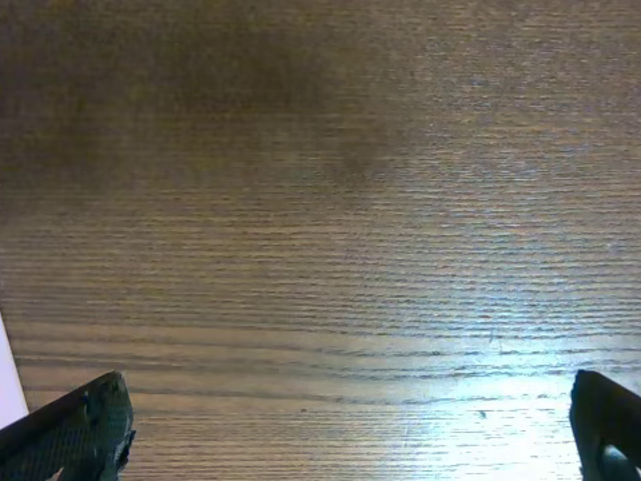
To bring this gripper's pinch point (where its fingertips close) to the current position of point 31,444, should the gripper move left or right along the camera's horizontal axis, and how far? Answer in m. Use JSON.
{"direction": "left", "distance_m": 0.049}

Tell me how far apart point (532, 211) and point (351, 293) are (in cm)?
7.2

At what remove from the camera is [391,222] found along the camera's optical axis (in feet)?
0.51

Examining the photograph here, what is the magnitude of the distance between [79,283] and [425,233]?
12.8 cm

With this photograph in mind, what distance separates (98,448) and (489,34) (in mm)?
159

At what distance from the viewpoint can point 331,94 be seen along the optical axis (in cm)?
14.7

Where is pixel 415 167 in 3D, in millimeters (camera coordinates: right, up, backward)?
(34, 26, -151)

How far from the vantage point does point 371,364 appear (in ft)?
0.54

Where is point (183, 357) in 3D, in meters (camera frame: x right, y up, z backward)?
(-0.052, -0.044, -0.167)

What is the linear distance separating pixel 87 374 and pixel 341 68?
0.483 feet

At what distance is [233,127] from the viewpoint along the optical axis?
15.0cm

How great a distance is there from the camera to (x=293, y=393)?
0.553 feet

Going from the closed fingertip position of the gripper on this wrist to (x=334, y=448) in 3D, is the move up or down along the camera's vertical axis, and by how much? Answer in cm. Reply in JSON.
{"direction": "down", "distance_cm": 4.9}

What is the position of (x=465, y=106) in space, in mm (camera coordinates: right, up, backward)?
(50, 46, -147)

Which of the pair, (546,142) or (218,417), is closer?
(546,142)

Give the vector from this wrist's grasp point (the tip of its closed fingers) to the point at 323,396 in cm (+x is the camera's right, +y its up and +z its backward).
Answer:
(-0.2, -2.6, -7.4)

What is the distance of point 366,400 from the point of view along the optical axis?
0.17 m

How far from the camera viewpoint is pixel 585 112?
0.15 metres

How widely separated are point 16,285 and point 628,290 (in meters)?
0.23

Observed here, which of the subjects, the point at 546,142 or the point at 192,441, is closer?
the point at 546,142

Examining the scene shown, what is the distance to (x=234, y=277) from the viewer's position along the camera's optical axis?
0.526 feet

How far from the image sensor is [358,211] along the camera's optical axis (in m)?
0.15

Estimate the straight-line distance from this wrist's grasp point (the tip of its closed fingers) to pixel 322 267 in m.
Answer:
0.07

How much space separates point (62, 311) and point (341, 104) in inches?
5.01
